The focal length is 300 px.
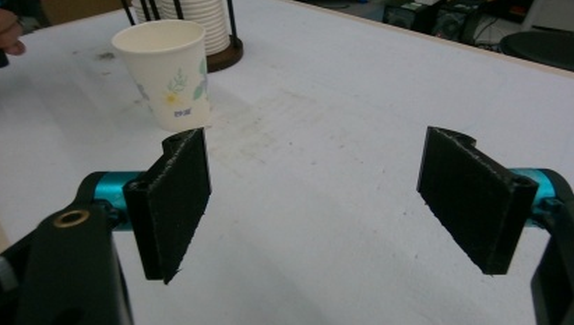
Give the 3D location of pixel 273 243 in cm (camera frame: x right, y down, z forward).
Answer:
(-0.9, 5.3, 19.7)

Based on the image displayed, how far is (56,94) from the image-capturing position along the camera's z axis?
1.130 ft

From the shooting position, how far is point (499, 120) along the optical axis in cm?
29.0

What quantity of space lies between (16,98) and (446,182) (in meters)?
0.436

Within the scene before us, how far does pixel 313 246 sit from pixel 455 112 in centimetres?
21.3

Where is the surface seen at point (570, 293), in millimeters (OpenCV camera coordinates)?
(56, 26, 59)

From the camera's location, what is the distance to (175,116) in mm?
274

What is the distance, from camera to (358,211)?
0.215 metres

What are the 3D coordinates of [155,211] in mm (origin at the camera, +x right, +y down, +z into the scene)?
(-31, 12, 72)

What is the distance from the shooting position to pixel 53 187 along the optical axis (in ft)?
0.782

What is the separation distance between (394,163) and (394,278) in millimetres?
100

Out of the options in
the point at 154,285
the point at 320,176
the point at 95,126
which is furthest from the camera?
the point at 95,126

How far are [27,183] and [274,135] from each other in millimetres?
203

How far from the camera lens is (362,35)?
0.453 metres

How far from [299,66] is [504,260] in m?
0.341

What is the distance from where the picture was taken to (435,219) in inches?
8.18

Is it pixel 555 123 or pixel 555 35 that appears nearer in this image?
pixel 555 123

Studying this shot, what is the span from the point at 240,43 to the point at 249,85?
9.6cm

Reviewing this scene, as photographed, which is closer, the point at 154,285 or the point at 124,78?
the point at 154,285

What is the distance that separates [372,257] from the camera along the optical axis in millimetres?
188

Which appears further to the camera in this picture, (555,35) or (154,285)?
(555,35)

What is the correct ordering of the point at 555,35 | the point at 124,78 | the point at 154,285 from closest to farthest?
the point at 154,285 → the point at 124,78 → the point at 555,35

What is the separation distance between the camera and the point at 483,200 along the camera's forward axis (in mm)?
79
